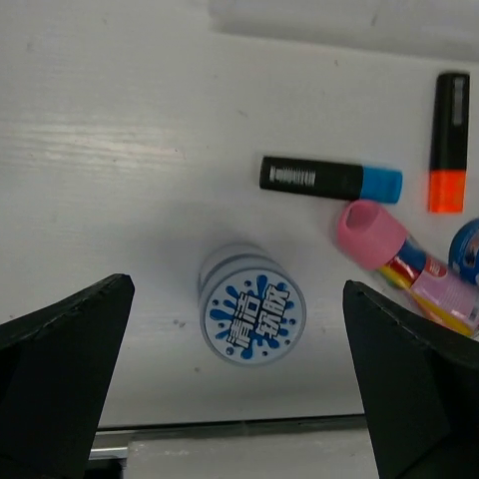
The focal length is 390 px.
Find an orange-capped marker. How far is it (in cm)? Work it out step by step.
Location: (448, 155)
Edges: (446, 213), (453, 72)
Apparent span = sqrt((453 - 446)^2 + (213 - 72)^2) = 141 px
Actual span: about 10.4 cm
Depth = focal length * actual span / apparent span = 390 * 10.4 / 141 = 28.8 cm
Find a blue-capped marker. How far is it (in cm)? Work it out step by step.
Location: (346, 182)
Edges: (260, 173), (401, 187)
Apparent span = sqrt((401 - 260)^2 + (187 - 173)^2) = 142 px
Actual span: about 10.6 cm
Depth = focal length * actual span / apparent span = 390 * 10.6 / 142 = 29.1 cm
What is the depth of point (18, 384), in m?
0.080
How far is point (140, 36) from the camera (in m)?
0.256
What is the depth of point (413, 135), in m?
0.298
